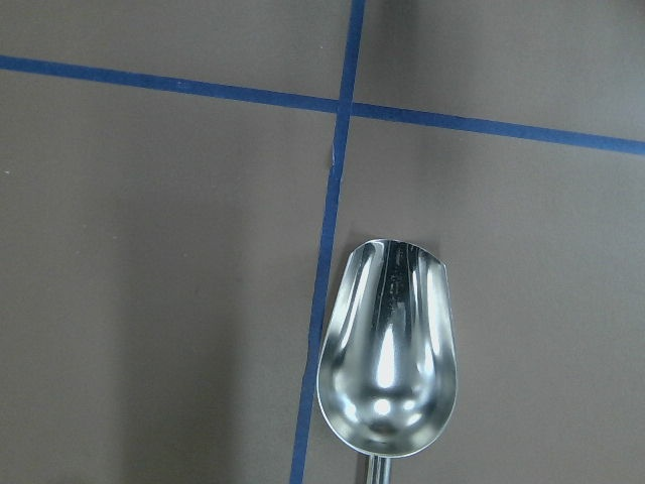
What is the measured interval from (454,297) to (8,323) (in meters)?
0.337

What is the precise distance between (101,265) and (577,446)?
0.396 metres

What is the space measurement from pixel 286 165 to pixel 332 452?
224mm

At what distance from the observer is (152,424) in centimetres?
35.6

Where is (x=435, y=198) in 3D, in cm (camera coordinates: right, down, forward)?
(8.6, -3.2, 35.6)

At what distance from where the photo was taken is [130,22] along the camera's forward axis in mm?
341

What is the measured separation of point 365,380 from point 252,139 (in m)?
0.197

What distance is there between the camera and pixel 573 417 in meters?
0.368

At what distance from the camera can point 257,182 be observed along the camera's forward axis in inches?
13.79

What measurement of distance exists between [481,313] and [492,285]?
0.075 feet

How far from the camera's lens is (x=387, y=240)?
350 millimetres

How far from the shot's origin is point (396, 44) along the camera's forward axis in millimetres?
349

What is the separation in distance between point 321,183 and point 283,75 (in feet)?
0.278

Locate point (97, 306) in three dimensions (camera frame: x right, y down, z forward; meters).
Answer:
(-0.170, 0.049, 0.350)

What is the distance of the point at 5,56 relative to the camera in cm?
33.9

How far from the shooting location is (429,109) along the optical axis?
13.88 inches

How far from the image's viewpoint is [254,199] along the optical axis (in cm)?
35.1

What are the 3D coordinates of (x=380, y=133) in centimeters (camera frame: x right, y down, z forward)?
(4.3, -8.1, 35.2)
